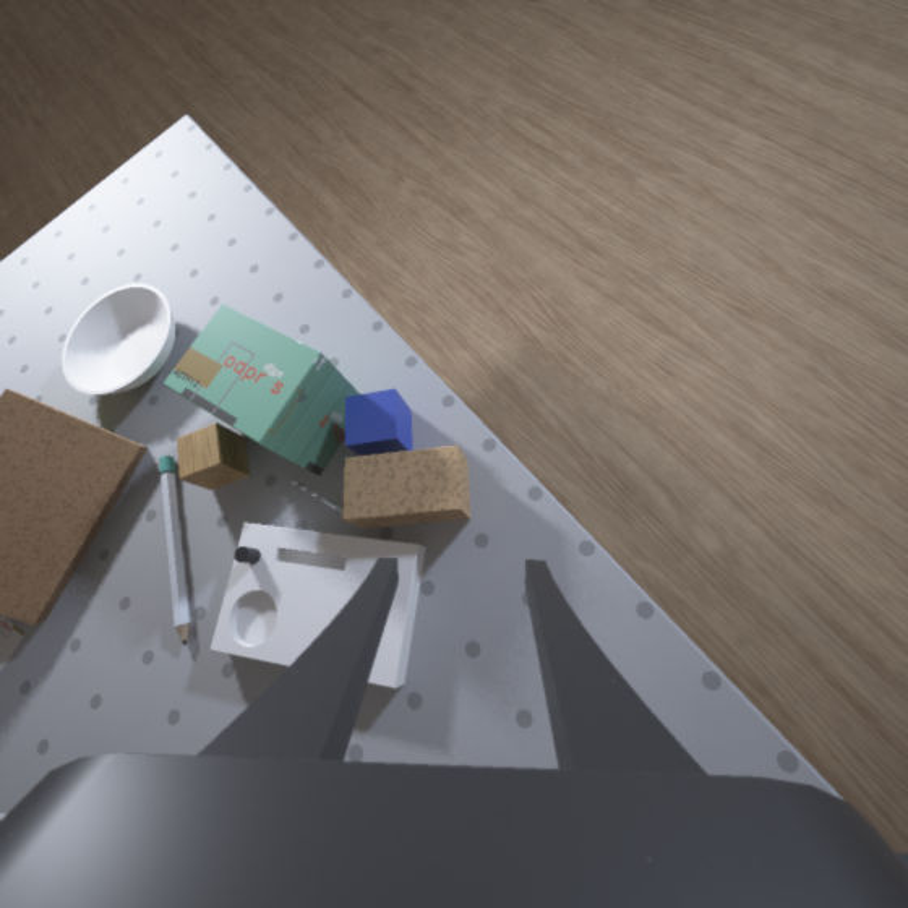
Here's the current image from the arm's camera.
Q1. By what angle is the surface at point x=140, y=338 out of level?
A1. About 0°.

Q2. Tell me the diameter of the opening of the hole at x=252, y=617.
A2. About 1.3 in.

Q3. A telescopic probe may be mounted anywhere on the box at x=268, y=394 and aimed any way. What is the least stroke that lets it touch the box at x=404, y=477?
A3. About 1.1 in.

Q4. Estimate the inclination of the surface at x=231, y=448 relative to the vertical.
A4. About 0°.

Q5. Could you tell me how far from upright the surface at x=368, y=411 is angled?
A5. About 90°.

